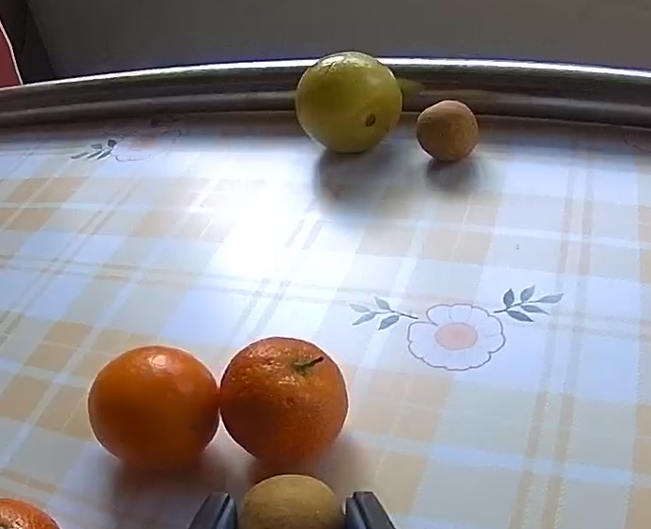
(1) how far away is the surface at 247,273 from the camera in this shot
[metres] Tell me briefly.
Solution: The distance from the camera to the surface at 247,273 is 0.265 metres.
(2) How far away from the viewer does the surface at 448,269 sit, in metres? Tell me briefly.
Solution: From where the picture was taken, the surface at 448,269 is about 0.248 metres away.
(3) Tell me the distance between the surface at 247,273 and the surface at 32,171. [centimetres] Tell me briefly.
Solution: The distance from the surface at 247,273 to the surface at 32,171 is 18.9 centimetres.
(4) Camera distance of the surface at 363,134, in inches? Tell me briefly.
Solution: The range from the camera to the surface at 363,134 is 12.2 inches.
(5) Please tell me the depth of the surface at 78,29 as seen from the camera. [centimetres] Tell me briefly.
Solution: The surface at 78,29 lies at roughly 157.8 centimetres from the camera.
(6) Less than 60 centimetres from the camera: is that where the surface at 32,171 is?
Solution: yes
